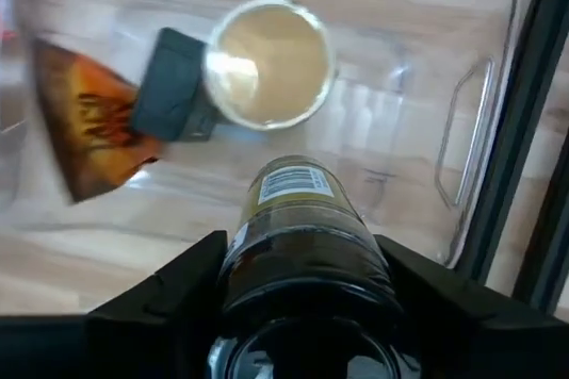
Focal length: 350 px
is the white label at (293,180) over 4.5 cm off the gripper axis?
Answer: No
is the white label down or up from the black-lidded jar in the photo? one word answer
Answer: up
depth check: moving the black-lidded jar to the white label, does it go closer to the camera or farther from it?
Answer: farther
